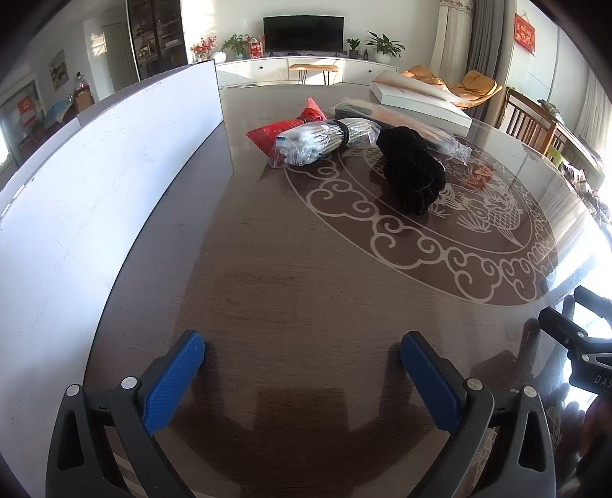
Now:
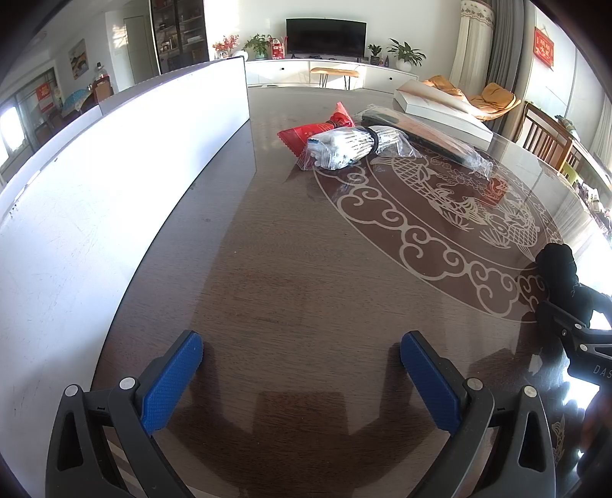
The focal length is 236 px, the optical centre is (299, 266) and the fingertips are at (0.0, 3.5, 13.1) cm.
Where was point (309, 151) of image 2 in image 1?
[278, 149]
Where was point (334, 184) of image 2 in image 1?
[304, 180]
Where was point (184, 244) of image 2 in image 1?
[160, 249]
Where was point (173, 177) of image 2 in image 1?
[148, 185]
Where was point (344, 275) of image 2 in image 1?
[313, 269]
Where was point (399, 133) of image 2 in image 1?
[372, 124]
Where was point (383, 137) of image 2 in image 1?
[354, 129]
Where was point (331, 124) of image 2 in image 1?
[301, 120]
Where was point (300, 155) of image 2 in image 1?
[269, 153]
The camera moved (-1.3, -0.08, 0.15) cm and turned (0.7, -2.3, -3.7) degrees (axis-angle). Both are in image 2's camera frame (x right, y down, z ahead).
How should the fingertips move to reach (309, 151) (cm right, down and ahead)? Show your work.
Match in image 1: (278, 149)
Lens distortion: too large to triangulate
Estimated depth ≈ 18.5 cm
Right of the camera ≈ 0.9 cm
Down from the camera ≈ -9.8 cm
Offset = (right, down, depth) - fingertips = (0.9, -9.8, 18.5) - (0.0, 3.5, 13.1) = (0.9, -13.3, 5.4) cm
Between the fingers? no
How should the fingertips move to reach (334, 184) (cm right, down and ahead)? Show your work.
Match in image 1: (304, 180)
Lens distortion: too large to triangulate
Estimated depth ≈ 19.1 cm
Right of the camera ≈ 2.9 cm
Down from the camera ≈ -6.9 cm
Offset = (right, down, depth) - fingertips = (2.9, -6.9, 19.1) - (0.0, 3.5, 13.1) = (2.9, -10.4, 6.0) cm
Between the fingers? no
